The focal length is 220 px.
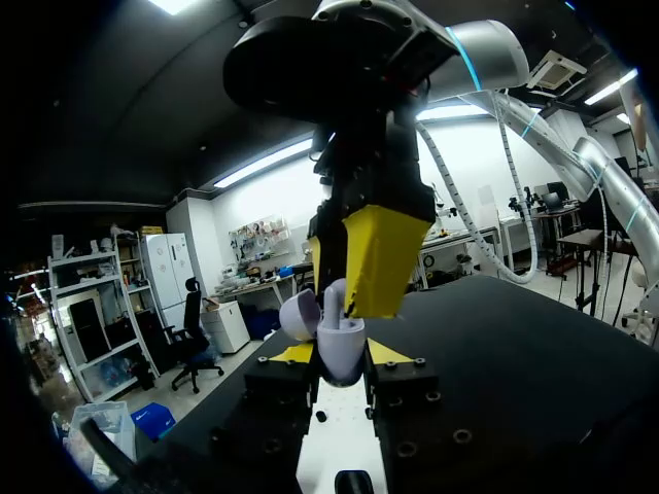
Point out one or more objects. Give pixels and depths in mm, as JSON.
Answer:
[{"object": "lavender earbud case", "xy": [340, 351], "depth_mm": 89}]

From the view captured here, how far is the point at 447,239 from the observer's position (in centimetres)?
208.4

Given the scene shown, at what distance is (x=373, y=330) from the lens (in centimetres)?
46.8

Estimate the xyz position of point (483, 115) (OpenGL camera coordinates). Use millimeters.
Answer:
(2343, 2425, -2506)

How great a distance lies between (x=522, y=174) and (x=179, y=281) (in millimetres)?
5715

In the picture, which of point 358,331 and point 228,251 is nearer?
point 358,331

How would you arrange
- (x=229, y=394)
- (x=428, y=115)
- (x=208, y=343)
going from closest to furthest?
(x=229, y=394), (x=208, y=343), (x=428, y=115)

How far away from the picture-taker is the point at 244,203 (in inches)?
133.04

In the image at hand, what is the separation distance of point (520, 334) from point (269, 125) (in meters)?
3.633

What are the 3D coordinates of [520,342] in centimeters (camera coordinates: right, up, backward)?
(26.5, -12.5, -22.9)

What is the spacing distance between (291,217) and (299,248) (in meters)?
0.493

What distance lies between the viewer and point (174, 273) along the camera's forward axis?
8.273ft

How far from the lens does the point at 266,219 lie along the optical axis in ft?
10.739

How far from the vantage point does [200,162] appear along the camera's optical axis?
9.774ft

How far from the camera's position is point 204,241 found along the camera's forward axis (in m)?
3.178

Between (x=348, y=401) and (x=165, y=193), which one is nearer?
(x=348, y=401)

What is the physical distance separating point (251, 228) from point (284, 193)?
31.35 inches

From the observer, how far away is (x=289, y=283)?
2.980m
